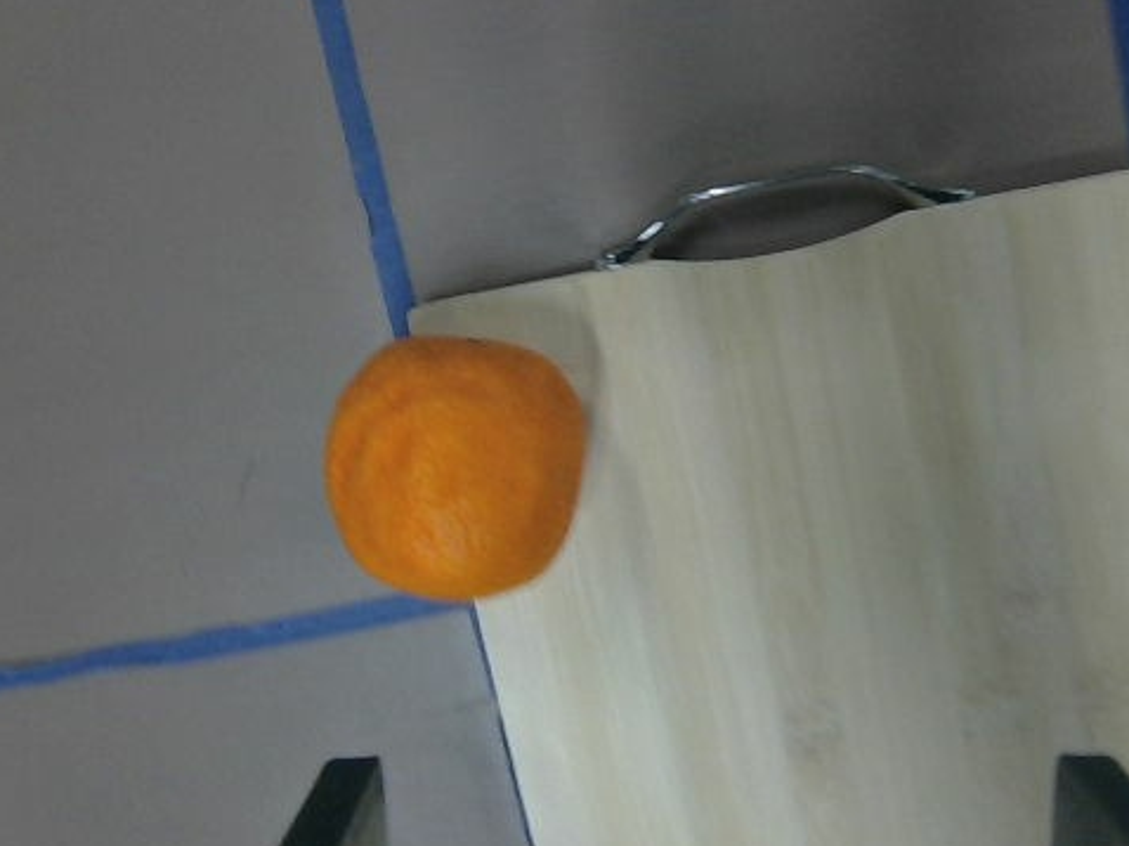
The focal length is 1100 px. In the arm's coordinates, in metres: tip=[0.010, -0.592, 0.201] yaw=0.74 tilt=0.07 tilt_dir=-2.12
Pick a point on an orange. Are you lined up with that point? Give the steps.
Orange: pixel (459, 435)
Where the gripper would land: (711, 490)
Error right in the picture ≈ -0.064 m
Error up in the picture ≈ 0.030 m
Picture right, in the arm's axes = (cos(yaw), sin(yaw)) = (cos(0.74), sin(0.74)) = (0.738, 0.674)
Picture up, in the arm's axes = (-sin(yaw), cos(yaw)) = (-0.674, 0.738)
Move = error right × picture right + error up × picture up = -0.064 × (0.738, 0.674) + 0.030 × (-0.674, 0.738) = (-0.067, -0.021) m
Goal = tip + move = (0.010, -0.592) + (-0.067, -0.021) = (-0.057, -0.613) m
Distance to move = √((-0.067)² + (-0.021)²) = 0.070 m
Lined up (within 0.02 m)? 0.070 ≥ 0.02, so no
